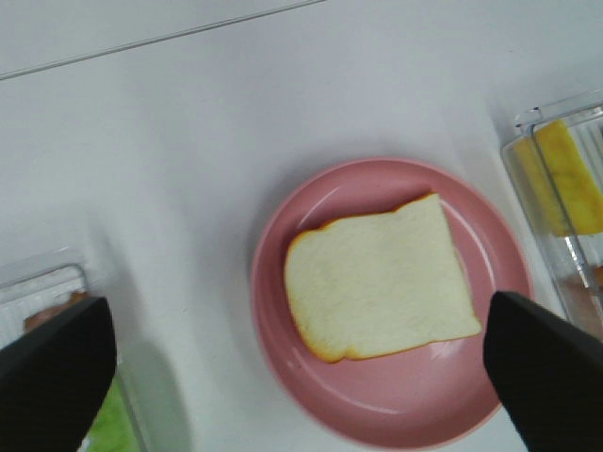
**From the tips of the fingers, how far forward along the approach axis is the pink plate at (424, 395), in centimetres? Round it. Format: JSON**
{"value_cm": 17}

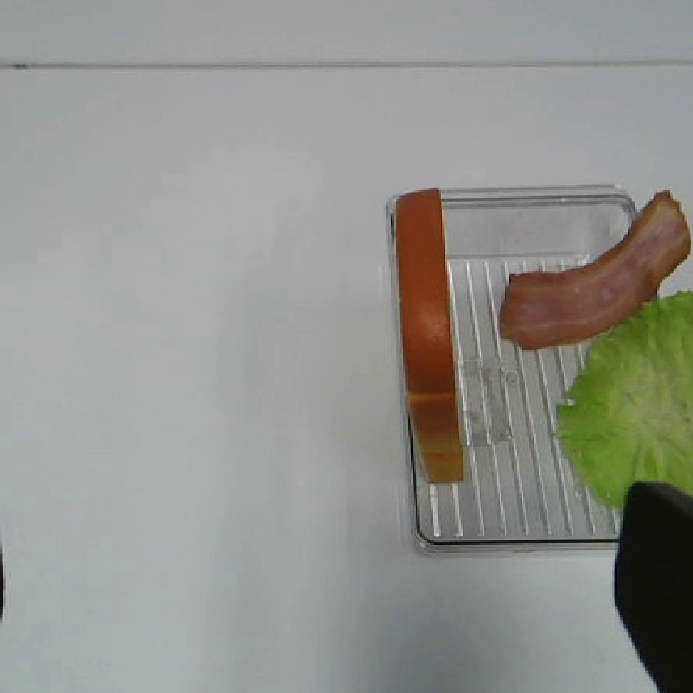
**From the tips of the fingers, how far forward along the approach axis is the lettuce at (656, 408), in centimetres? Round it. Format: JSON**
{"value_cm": 24}

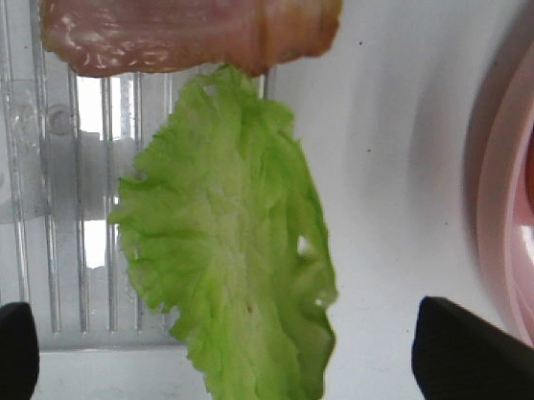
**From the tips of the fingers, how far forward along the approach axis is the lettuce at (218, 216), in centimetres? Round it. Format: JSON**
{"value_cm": 5}

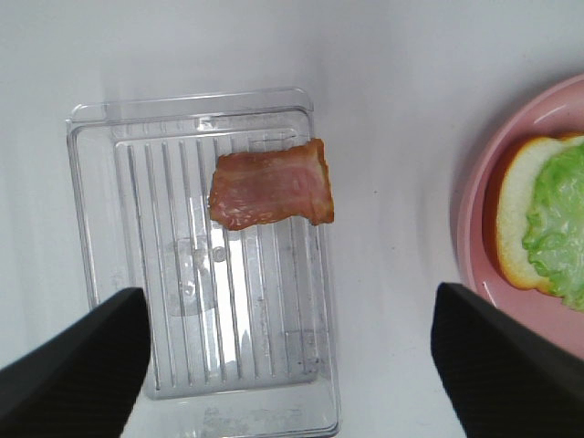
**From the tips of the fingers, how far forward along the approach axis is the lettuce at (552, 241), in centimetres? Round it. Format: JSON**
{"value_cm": 14}

